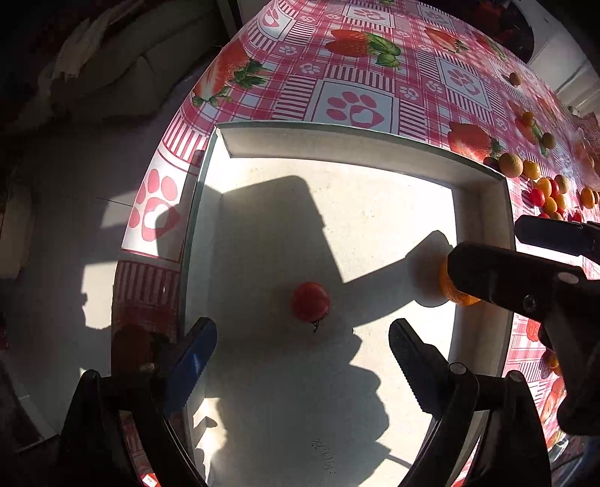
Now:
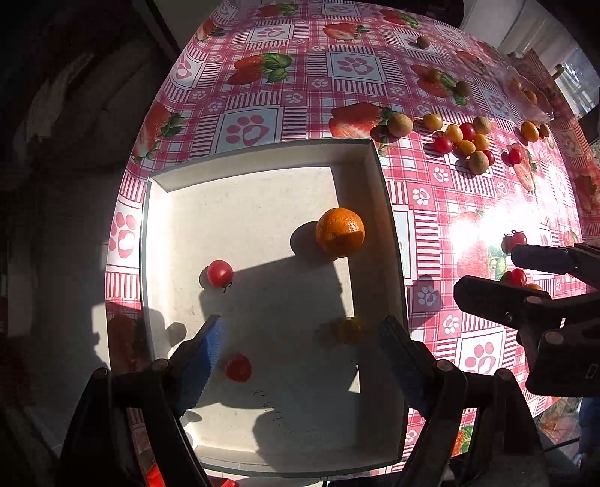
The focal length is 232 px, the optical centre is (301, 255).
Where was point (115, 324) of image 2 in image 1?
[124, 339]
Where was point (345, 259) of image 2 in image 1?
[453, 303]
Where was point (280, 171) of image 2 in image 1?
[399, 176]
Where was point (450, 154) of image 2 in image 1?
[539, 207]
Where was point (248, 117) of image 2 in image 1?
[357, 94]
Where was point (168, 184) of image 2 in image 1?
[238, 146]
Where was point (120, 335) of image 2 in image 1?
[129, 350]
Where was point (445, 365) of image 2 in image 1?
on the gripper
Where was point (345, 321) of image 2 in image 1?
hidden
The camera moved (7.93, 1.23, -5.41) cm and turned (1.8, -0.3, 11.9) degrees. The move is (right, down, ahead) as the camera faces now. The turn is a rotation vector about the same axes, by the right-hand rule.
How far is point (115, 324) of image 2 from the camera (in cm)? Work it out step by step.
Match in image 1: (124, 339)
Lens distortion: too large to triangulate
Depth ≈ 16.5 cm
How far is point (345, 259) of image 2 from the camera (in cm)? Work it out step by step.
Match in image 1: (453, 303)
Lens distortion: too large to triangulate
Depth ≈ 19.3 cm
